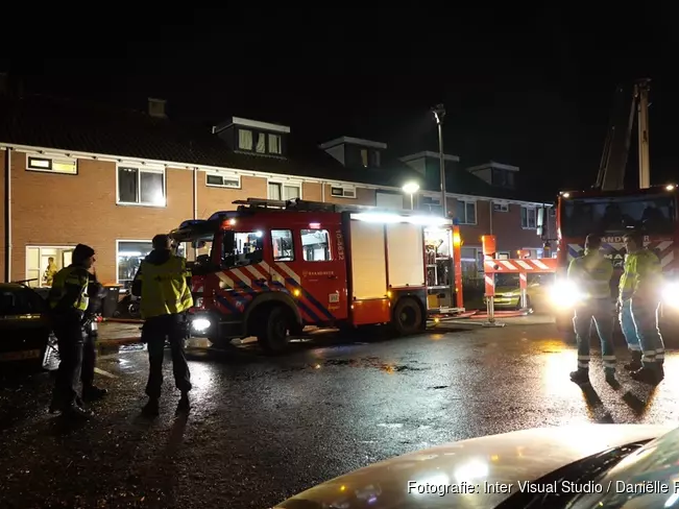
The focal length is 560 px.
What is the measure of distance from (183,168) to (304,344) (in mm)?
12163

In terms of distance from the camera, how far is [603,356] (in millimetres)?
6801

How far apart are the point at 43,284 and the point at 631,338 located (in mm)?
16250

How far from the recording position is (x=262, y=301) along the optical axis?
9.27m

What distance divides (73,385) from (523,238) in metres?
31.6

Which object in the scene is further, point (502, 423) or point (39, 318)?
point (39, 318)

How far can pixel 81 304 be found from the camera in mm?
5695

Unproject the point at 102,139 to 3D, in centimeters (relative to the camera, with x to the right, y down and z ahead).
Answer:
(-829, -404, 1965)

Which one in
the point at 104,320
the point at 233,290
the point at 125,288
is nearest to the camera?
the point at 233,290

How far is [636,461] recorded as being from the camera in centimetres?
150

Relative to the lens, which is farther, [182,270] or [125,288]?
[125,288]

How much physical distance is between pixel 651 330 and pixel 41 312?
784 centimetres

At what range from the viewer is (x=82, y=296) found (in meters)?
5.71

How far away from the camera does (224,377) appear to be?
7447mm

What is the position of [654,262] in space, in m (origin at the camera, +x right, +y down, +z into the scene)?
(3.92, 0.10, 7.06)

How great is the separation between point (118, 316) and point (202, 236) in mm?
9293

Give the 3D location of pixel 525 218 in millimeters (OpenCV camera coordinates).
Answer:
(11309, -2195, 34431)

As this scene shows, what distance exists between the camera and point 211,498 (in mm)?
3495

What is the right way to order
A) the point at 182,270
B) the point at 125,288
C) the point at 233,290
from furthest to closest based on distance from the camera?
the point at 125,288, the point at 233,290, the point at 182,270

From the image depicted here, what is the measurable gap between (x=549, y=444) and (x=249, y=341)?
9.30 metres

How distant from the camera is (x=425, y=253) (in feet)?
40.7

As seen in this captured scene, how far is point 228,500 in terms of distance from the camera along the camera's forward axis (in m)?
3.46

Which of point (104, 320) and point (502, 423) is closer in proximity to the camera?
point (502, 423)
